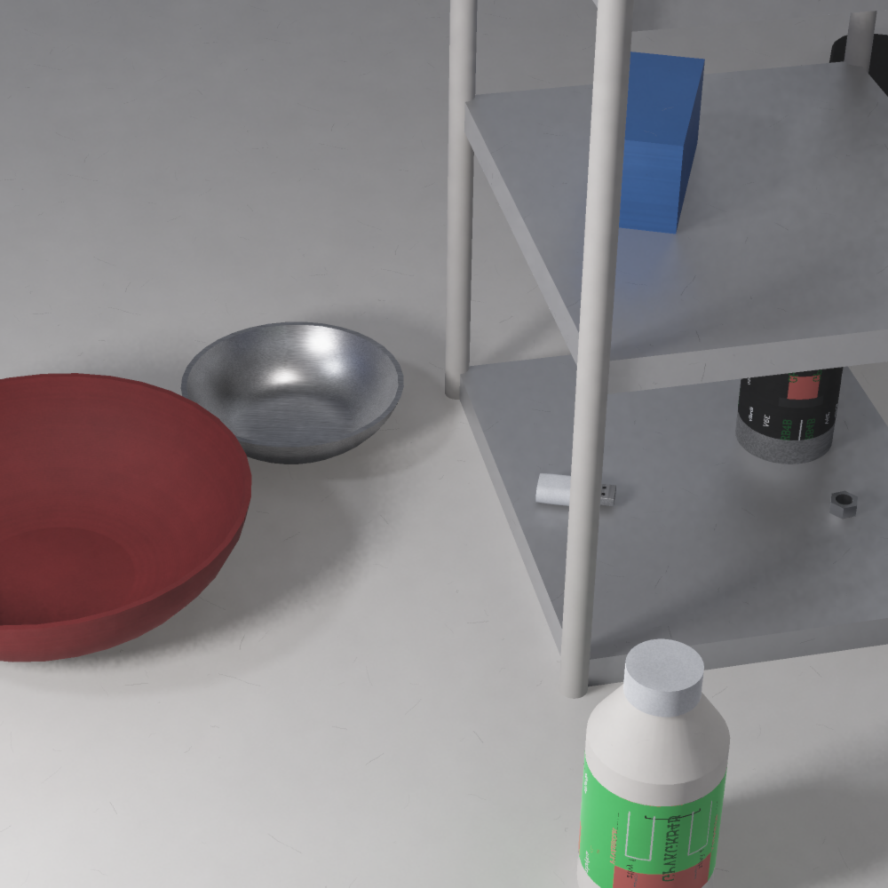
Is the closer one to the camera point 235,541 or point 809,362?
point 809,362

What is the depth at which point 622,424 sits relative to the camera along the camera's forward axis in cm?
112.5

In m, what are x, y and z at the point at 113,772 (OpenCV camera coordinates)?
(-0.144, 0.143, 0.938)

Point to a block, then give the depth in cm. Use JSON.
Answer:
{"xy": [659, 139], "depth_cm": 94.3}

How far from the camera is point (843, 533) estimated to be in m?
1.05

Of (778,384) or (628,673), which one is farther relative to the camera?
(778,384)

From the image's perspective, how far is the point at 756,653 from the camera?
3.270 feet

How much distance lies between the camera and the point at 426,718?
0.97 m

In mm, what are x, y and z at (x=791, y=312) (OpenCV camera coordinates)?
(147, -56, 913)

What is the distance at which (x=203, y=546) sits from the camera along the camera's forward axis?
1.03 m

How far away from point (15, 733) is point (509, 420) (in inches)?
12.40

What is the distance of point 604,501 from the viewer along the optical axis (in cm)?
106.3

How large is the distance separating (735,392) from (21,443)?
0.38 meters

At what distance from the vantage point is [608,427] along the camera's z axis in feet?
3.69

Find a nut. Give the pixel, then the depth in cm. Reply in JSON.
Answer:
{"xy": [843, 504], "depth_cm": 106.0}

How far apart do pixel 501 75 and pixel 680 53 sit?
133mm

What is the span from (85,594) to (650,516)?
277mm

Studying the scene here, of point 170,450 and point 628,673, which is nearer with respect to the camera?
point 628,673

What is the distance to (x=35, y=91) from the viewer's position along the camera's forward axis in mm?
1462
